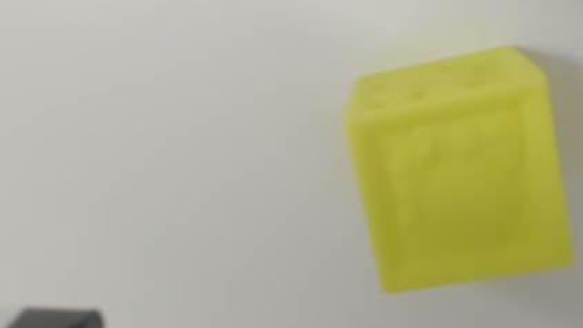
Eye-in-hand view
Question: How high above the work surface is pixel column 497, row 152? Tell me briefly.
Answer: It's 4.9 cm up.

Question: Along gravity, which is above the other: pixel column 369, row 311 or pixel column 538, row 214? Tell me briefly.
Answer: It's pixel column 538, row 214.

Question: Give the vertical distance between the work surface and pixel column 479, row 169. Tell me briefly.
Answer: Its height is 4.9 cm.

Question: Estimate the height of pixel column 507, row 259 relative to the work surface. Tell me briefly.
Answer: Its height is 5.1 cm.

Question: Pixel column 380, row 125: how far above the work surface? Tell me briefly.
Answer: It's 4.9 cm up.

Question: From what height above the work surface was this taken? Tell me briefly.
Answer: The camera is at 23.1 cm.

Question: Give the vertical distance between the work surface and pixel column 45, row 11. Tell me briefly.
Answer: It's 0.0 cm up.

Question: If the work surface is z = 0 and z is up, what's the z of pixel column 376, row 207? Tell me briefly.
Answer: Its height is 5.0 cm.

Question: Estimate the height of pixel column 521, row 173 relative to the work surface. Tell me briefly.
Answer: It's 5.0 cm up.

